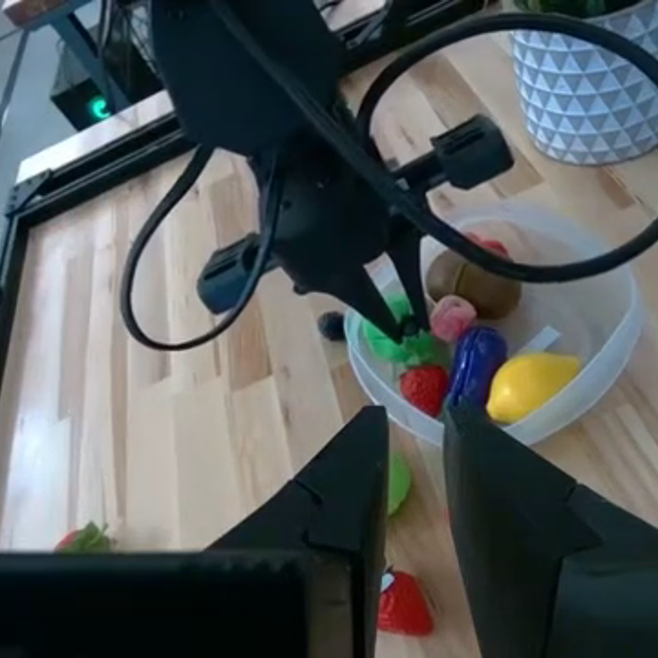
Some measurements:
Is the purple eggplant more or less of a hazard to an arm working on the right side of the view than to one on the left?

More

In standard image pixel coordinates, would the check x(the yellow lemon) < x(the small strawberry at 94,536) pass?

No

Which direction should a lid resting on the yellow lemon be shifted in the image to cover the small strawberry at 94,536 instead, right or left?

Left

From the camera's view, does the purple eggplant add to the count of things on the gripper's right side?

Yes

